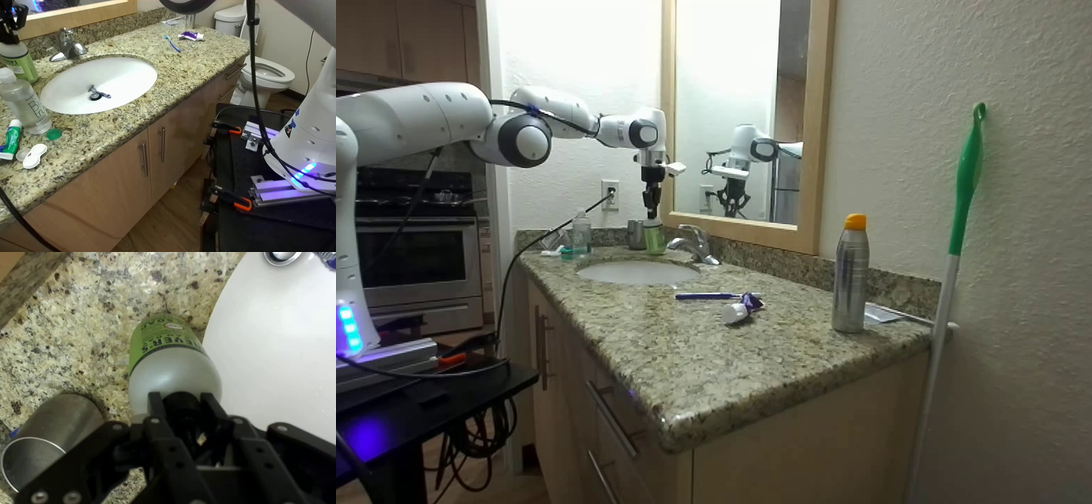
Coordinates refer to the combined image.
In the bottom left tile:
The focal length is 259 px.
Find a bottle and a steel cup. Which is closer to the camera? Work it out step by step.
Bottle: at (170, 365), depth: about 16.8 cm
Steel cup: at (51, 436), depth: about 23.4 cm
Compare the depths: 16.8 < 23.4
Closer: bottle
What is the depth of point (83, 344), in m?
0.308
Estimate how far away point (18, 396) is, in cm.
34.9
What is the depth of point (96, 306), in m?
0.290
